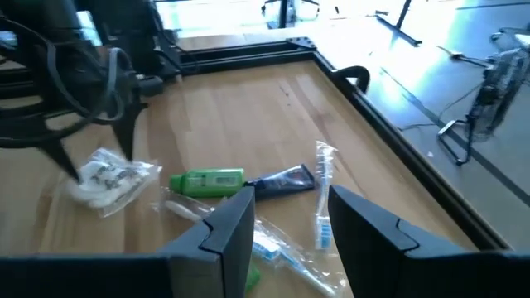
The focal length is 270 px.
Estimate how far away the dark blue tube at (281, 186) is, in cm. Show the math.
Physical size ≈ 3.1 cm
Endpoints: (277, 173), (284, 195)
Apparent size = √((284 - 277)² + (195 - 173)²) = 23 px
Depth = focal length × physical size / apparent size = 270 × 3.1 / 23 = 36.4 cm
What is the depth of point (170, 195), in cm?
35.4
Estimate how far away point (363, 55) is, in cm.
246.7
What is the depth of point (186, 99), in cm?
50.1
